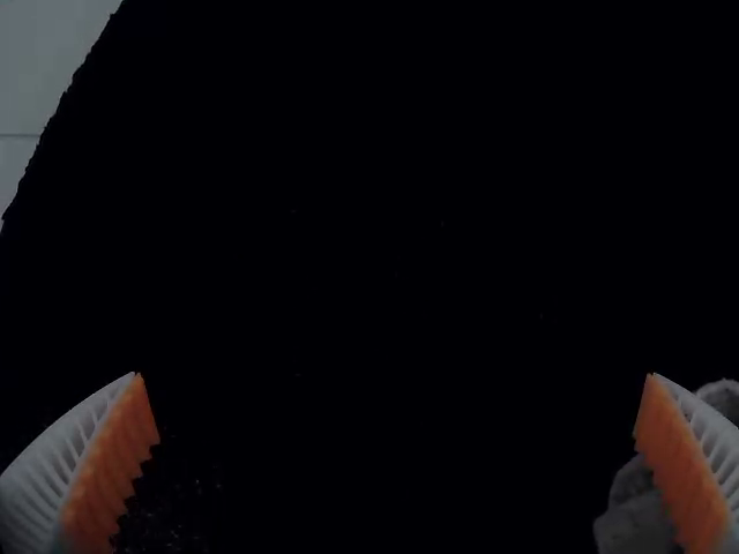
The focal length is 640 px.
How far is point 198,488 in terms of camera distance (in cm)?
17.6

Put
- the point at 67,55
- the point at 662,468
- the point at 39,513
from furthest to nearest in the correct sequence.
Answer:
the point at 67,55 > the point at 662,468 > the point at 39,513

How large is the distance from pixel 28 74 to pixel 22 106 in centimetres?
2.4

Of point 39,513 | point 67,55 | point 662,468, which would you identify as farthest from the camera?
point 67,55

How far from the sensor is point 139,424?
11.7cm

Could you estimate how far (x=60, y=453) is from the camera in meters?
0.094

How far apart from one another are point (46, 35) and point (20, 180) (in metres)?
0.101

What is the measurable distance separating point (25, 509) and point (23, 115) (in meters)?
0.219

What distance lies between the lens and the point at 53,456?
0.092 meters

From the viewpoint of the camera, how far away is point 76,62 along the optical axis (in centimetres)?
24.4

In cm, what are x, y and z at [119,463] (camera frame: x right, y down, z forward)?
(-5.4, 3.3, 10.6)

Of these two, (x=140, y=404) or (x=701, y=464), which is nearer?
(x=701, y=464)

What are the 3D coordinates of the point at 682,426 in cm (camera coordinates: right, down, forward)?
(4.8, 2.4, 9.7)

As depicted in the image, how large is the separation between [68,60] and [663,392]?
28.0 centimetres

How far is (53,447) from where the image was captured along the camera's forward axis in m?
0.094

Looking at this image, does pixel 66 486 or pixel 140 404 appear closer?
pixel 66 486

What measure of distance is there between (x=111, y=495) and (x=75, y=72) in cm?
21.7

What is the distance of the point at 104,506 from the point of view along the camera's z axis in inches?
3.81

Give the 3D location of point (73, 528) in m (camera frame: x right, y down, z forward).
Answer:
(-0.054, 0.039, 0.083)

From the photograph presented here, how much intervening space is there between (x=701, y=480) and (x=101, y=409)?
0.354ft

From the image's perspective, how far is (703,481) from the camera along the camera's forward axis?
0.280 feet

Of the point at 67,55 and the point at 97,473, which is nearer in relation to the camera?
the point at 97,473

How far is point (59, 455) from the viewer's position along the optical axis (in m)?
0.093
